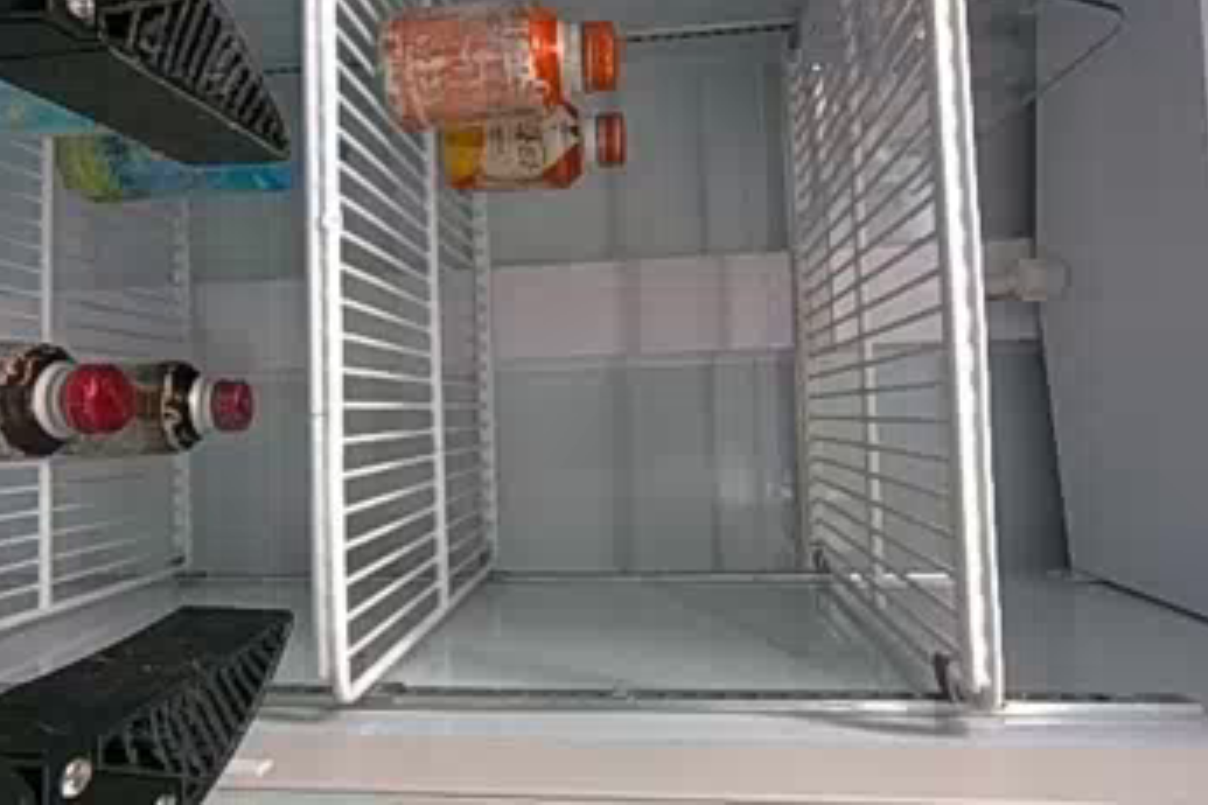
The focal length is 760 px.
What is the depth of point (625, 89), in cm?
68.5
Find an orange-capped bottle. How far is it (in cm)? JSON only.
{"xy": [516, 152], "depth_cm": 52.9}
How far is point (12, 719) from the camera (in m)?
0.107
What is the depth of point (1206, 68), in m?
0.442
